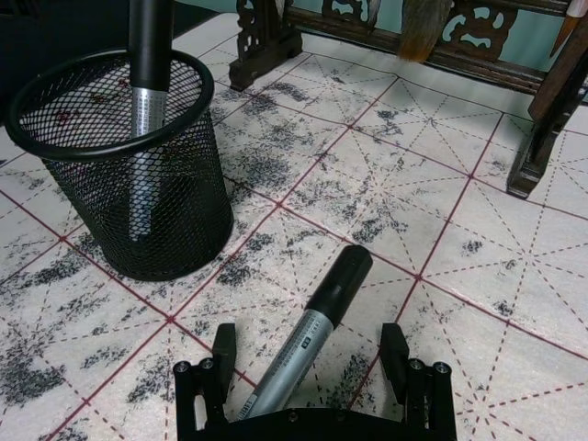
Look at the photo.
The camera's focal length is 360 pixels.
### Camera-wise, the surface at (126, 400) or the surface at (486, 24), which is closer?
(A) the surface at (486, 24)
(B) the surface at (126, 400)
(B) the surface at (126, 400)

### What depth does the camera see the surface at (490, 195) at?
(A) 24.6cm
(B) 16.7cm
(A) 24.6cm

### Could you estimate how far the surface at (438, 274) is from the camera?
(A) 11.9cm
(B) 20.7cm
(B) 20.7cm

### What distance separates the surface at (209, 163) from the camera?
(A) 9.1cm
(B) 18.6cm
(C) 37.9cm
(D) 77.2cm
(B) 18.6cm

### depth from camera for the surface at (41, 218)
(A) 37.3cm
(B) 23.9cm
(B) 23.9cm

